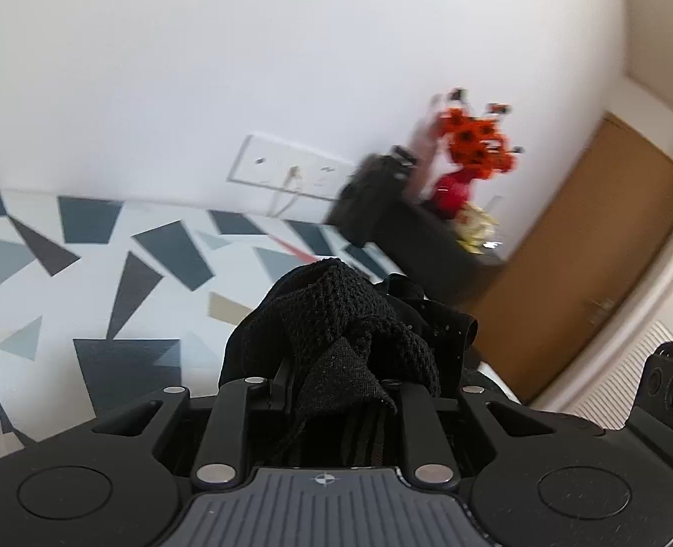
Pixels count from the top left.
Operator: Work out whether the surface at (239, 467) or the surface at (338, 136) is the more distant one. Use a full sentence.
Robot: In terms of distance to the camera, between the surface at (239, 467) and the surface at (338, 136) the larger belongs to the surface at (338, 136).
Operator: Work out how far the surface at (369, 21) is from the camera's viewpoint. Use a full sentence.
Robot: From the lens, the surface at (369, 21) is about 574 millimeters away.
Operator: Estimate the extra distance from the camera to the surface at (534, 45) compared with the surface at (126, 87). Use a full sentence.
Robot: The surface at (534, 45) is farther from the camera than the surface at (126, 87) by 518 millimeters.
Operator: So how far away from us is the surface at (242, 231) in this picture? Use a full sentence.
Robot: From the lens, the surface at (242, 231) is about 649 millimeters away.
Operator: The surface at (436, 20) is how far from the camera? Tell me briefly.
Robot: The surface at (436, 20) is at a depth of 656 millimeters.
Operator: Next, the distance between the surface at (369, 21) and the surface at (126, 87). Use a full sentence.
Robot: The surface at (369, 21) and the surface at (126, 87) are 440 millimeters apart.
